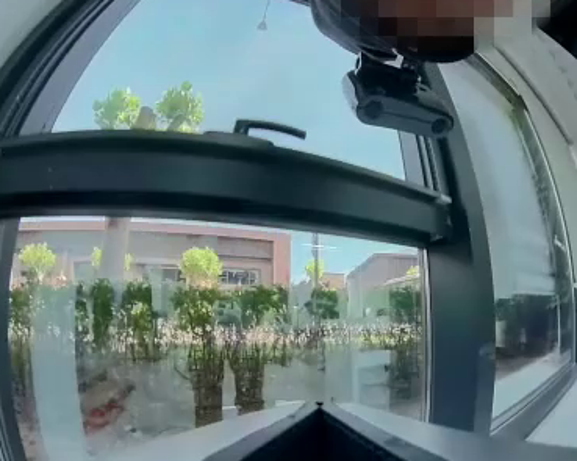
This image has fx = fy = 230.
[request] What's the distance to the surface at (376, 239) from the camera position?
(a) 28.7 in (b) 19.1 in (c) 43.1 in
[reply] (b)
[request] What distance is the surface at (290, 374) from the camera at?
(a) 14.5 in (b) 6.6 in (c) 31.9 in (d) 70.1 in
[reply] (a)
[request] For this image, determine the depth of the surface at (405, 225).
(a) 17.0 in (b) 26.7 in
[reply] (a)
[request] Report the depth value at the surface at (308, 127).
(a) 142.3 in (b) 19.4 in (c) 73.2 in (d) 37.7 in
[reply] (b)
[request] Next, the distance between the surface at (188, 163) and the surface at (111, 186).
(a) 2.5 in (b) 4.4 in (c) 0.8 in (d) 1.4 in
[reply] (b)
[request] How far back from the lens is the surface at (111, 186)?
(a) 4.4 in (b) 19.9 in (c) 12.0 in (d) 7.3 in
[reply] (c)
